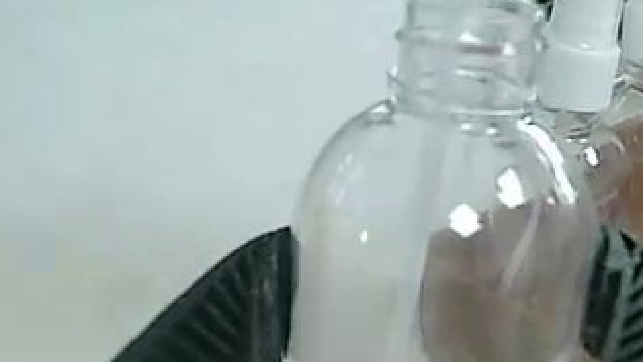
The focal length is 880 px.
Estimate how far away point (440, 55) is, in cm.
11.8
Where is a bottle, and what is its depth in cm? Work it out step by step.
Position in the image: (444, 224)
Edges: (298, 284), (585, 293)
Span in pixels = √((585 − 298)² + (293 − 284)²) = 287 px
Actual span ≈ 4.0 cm
Depth = focal length × actual span / span in pixels = 880 × 4.0 / 287 = 12.3 cm
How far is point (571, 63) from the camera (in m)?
0.222
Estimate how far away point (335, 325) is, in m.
0.122
